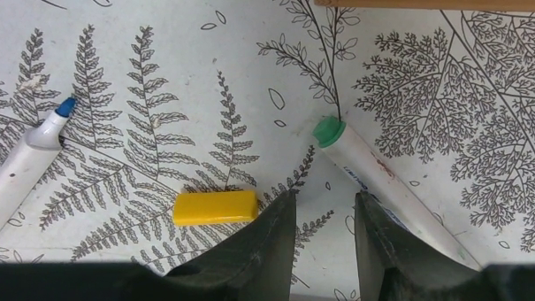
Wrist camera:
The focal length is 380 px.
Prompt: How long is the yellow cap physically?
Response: That's around 0.032 metres.

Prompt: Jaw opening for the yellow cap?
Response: Best guess: 0.012 metres.

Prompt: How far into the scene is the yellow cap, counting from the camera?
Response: Looks like 0.147 metres.

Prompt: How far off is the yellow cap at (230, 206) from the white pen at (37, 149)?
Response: ~0.069 metres

